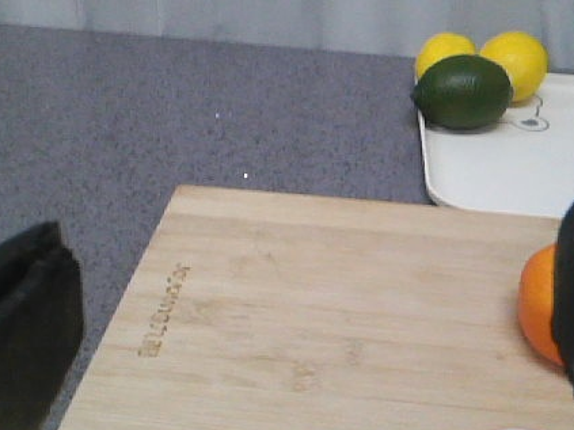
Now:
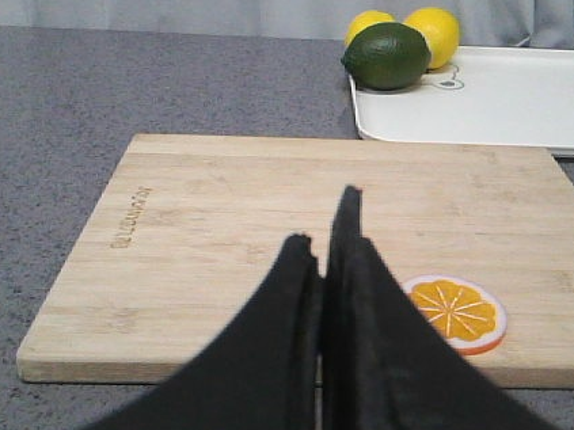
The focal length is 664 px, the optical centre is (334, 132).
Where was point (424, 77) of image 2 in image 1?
[503, 115]
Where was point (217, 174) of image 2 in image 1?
[265, 249]
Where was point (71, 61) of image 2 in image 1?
[119, 77]
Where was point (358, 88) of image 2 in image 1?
[428, 127]
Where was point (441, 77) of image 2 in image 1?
[522, 113]
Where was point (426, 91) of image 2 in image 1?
[505, 133]
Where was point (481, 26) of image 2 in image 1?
[569, 47]
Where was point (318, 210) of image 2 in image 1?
[379, 312]
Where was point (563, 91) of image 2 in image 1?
out of view
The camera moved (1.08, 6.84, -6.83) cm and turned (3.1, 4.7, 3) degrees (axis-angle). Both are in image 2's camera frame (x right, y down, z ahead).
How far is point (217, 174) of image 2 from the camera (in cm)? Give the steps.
Same point in image 1: (265, 249)
Lens distortion: small
With the camera's turn undone = (265, 249) rotated by (-3.1, -4.7, -3) degrees = (216, 293)
Shift in y = 293 − 174 = 119 px
Pixels from centre = 293 − 132 = 161 px
Depth = (focal length × move down − pixels from centre × move ahead) / shift = (664 × 6.84 − 161 × (-6.83)) / 119 = (4541.76 − (-1099.63)) / 119 = 5641.39 / 119 = 47.4 cm
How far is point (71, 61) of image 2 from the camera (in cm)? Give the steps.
Same point in image 1: (119, 77)
Lens distortion: small
With the camera's turn undone = (119, 77) rotated by (-3.1, -4.7, -3) degrees = (56, 125)
Shift in y = 125 − 61 = 64 px
Pixels from centre = 125 − 132 = -7 px
Depth = (focal length × move down − pixels from centre × move ahead) / shift = (664 × 6.84 − (-7) × (-6.83)) / 64 = (4541.76 − 47.81) / 64 = 4493.95 / 64 = 70.2 cm
